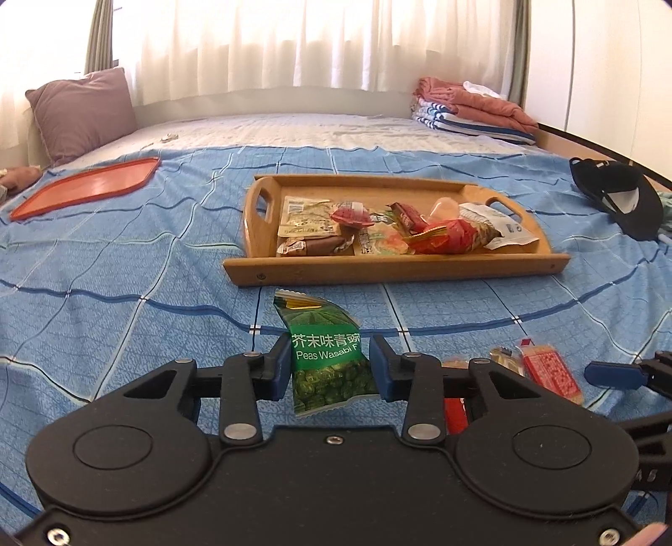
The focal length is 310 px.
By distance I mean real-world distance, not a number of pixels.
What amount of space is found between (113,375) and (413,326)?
225 mm

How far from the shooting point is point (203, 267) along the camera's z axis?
28.2cm

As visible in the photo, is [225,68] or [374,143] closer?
[374,143]

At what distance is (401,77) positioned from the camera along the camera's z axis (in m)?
1.443

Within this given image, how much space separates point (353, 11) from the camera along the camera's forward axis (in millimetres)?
1193

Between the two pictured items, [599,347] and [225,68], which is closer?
[599,347]

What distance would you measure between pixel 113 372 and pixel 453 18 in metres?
1.985

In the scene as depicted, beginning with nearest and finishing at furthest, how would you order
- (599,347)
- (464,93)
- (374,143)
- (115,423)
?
(115,423), (599,347), (374,143), (464,93)

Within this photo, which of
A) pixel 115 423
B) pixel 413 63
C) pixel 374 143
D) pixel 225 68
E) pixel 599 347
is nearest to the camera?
pixel 115 423

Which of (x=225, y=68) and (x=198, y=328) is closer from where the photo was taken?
(x=198, y=328)

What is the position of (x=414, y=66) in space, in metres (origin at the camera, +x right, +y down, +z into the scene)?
(0.430, -1.079, 1.421)

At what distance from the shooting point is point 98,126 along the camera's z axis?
1.007m

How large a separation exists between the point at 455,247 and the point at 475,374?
210 millimetres

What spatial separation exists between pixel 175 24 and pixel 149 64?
0.254 meters

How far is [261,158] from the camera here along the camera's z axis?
2.051ft

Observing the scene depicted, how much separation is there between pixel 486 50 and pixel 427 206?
1.660 m

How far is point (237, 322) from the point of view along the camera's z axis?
22.4 cm

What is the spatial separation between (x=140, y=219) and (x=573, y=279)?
567 millimetres

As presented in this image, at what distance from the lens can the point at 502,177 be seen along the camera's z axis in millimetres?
642

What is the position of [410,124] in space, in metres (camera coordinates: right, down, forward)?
(0.359, -0.670, 1.363)

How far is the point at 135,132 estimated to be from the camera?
1233mm

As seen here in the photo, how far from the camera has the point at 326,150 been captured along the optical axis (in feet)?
2.378

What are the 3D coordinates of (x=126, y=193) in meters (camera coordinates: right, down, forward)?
(-0.379, -0.129, 0.467)
